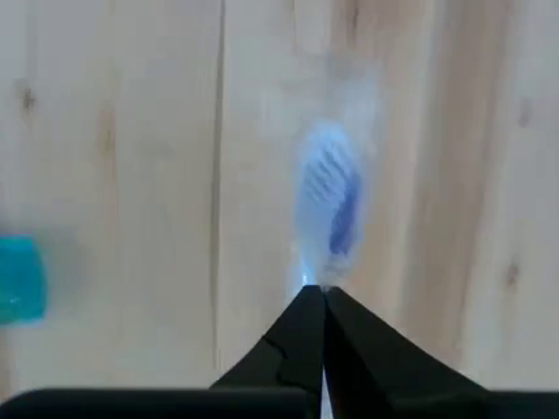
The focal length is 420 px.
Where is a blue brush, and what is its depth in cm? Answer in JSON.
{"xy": [327, 210], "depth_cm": 19.2}
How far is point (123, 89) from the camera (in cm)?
17.2
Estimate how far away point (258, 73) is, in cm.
17.7
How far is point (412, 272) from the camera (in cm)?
20.3
